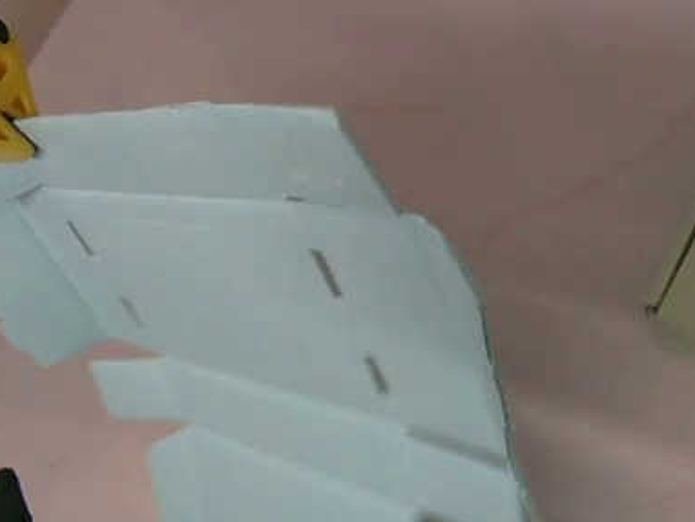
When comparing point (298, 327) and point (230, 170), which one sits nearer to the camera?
point (230, 170)

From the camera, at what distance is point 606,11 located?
1.426 feet

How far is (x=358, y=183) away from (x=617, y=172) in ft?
0.830

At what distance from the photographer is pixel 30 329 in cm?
32.6

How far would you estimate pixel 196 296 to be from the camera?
274 millimetres

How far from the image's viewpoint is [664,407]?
0.335 meters

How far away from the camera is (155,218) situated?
0.252 metres

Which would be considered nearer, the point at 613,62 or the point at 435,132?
the point at 613,62

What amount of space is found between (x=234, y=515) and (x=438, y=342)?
197 mm

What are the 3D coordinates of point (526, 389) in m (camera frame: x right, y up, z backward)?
(0.093, -0.066, -0.370)

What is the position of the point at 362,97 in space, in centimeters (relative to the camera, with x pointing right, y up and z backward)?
(1.0, 11.5, -50.2)

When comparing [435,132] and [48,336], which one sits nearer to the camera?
[48,336]

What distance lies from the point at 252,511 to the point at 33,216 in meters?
0.171

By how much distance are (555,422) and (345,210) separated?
0.697ft

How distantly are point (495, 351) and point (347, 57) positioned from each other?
25.4cm

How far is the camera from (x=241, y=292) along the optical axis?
25.5cm

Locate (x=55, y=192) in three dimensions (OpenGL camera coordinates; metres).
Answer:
(-0.113, 0.027, -0.279)

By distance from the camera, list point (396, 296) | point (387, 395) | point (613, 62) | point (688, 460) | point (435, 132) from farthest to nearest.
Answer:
point (435, 132), point (613, 62), point (688, 460), point (387, 395), point (396, 296)

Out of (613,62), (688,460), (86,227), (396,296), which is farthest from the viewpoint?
(613,62)

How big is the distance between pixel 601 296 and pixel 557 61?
0.157 m

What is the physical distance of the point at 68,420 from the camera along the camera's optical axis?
0.512 metres

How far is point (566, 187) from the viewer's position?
402 millimetres

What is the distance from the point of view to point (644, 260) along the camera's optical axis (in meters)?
0.366
